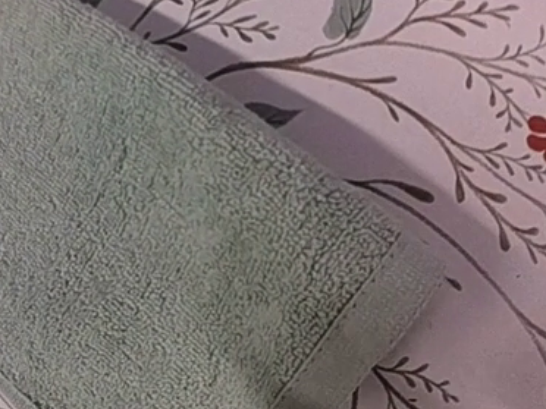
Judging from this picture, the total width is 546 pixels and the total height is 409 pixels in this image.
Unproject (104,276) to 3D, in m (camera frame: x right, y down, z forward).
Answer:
(-0.051, 0.022, 0.144)

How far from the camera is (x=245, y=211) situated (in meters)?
0.126

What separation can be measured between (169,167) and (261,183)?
0.030 m

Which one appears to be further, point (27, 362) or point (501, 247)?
point (27, 362)

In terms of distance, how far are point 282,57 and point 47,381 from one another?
0.129 meters

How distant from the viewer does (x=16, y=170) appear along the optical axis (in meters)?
0.158

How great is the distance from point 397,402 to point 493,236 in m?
0.052

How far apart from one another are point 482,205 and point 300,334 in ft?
0.194

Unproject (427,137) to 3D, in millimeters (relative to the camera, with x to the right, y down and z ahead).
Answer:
(42, -18, 132)

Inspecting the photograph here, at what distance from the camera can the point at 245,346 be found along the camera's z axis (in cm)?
12.7

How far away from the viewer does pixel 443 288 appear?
129mm

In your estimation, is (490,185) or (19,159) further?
(19,159)

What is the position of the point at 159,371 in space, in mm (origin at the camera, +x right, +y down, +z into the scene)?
(-33, 49, 138)

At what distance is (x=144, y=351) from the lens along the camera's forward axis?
14.0 cm

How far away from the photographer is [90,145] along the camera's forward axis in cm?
14.8

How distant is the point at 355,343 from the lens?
0.114 meters

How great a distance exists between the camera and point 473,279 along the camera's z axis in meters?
0.127

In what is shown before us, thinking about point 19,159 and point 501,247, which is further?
point 19,159

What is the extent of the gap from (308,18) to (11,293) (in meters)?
0.133

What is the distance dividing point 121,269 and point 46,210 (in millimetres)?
35

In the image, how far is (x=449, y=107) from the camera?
0.131 m
